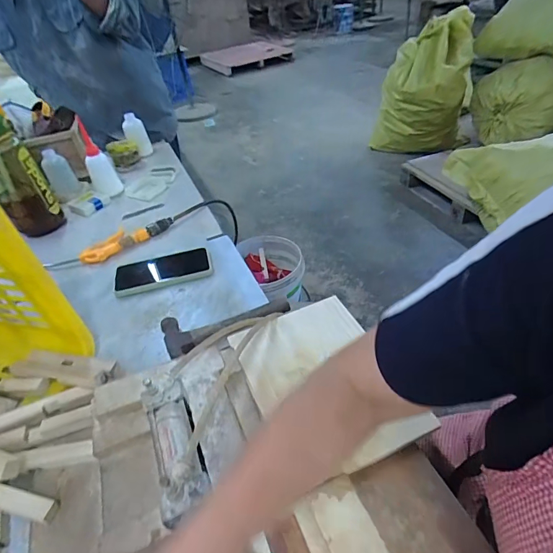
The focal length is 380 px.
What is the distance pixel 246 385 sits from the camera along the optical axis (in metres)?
0.462

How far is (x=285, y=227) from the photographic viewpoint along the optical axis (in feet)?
6.832

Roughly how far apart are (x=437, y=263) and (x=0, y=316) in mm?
1560

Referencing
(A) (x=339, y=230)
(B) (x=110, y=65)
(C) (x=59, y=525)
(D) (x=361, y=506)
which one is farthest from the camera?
(A) (x=339, y=230)

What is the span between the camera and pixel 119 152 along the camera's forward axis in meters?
1.051

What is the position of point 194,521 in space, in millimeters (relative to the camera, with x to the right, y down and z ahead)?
(-51, 154, 229)

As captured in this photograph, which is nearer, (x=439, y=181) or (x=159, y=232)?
(x=159, y=232)

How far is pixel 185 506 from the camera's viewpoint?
0.316m

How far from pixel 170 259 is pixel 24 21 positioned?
0.866 m

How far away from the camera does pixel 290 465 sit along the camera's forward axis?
249 mm

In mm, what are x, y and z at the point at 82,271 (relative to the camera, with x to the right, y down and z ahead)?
(-364, -5, 735)

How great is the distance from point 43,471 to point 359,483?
34.6cm

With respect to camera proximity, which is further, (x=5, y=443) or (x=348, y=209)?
(x=348, y=209)

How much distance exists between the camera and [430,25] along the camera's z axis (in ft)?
6.389

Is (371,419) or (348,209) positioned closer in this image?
(371,419)

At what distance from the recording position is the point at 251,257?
56.50 inches

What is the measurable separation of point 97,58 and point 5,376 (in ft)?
3.047

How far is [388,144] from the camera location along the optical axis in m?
2.413

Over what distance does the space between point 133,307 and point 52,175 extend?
50.7 cm

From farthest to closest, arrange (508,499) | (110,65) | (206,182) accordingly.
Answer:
(206,182) > (110,65) > (508,499)

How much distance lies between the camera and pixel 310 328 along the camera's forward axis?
0.526 metres

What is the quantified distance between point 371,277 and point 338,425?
1.430 meters

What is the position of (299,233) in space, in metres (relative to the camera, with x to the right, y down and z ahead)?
(0.130, -0.220, 2.050)
